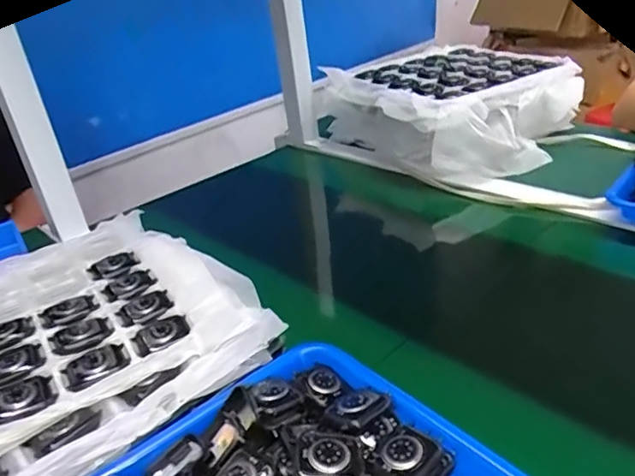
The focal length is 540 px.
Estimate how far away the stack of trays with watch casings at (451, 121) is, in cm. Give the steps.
Opposite edges: (322, 111), (576, 111)
Actual size ≈ 42.8 cm
Apparent size = 576 - 322 = 254 px
Distance = focal length * actual size / apparent size = 540 * 42.8 / 254 = 91.0 cm
